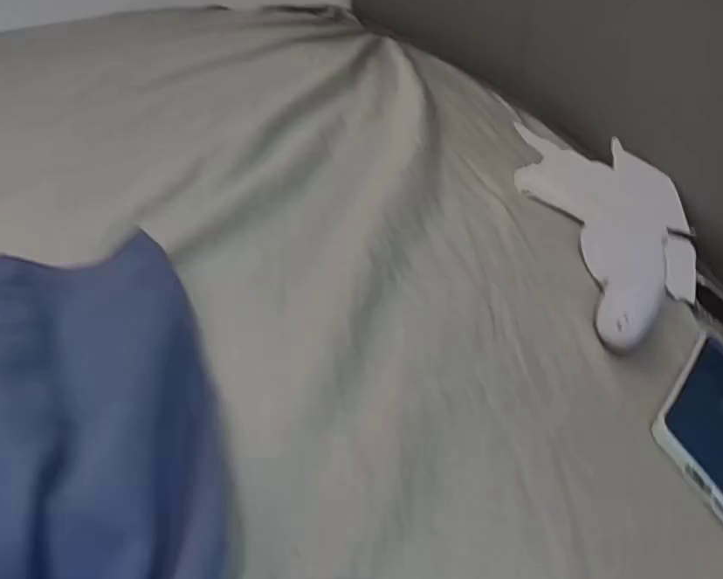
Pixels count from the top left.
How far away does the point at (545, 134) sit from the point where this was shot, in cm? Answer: roughly 56.9 cm
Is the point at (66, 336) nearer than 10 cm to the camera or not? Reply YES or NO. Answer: NO
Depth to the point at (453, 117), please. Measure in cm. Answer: roughly 52.5 cm
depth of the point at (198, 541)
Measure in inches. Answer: roughly 5.1 in
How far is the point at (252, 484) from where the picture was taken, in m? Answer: roughly 0.152 m
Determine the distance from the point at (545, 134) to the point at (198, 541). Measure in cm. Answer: roughly 57.9 cm
